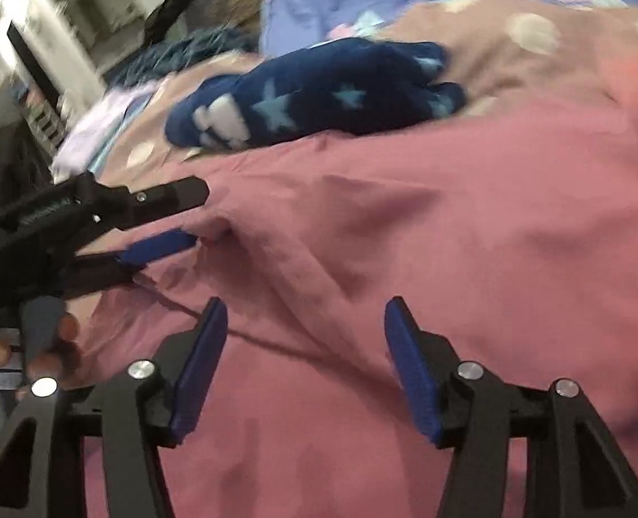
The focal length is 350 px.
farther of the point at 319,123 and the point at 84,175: the point at 319,123
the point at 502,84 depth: 32.8 centimetres
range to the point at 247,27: 93.0 centimetres
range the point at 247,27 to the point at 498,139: 106.1 centimetres
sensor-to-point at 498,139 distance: 19.0 centimetres
